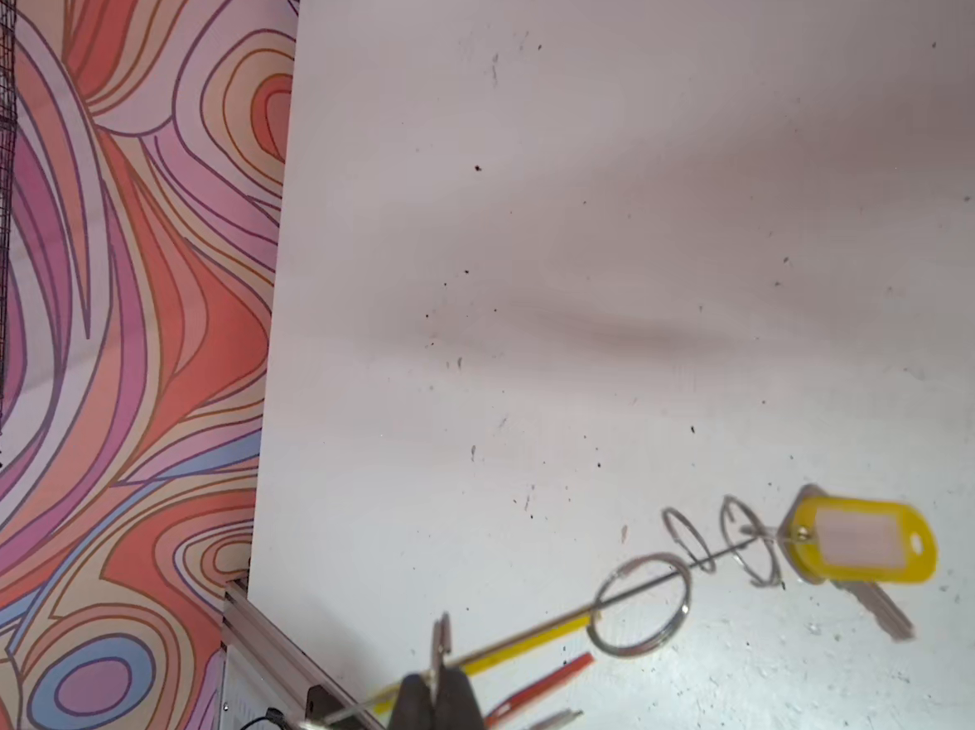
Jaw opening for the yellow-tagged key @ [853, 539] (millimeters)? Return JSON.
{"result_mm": 34}
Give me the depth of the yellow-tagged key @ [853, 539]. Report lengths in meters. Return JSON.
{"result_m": 0.245}
